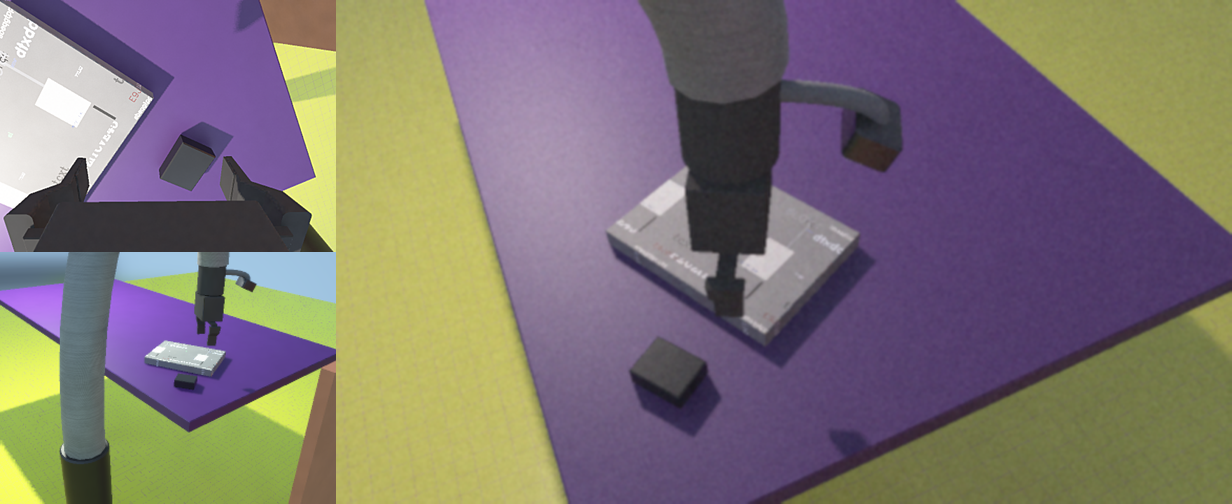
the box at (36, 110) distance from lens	8.9 in
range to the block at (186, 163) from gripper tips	4.3 in
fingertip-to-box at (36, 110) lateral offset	4.5 in to the left
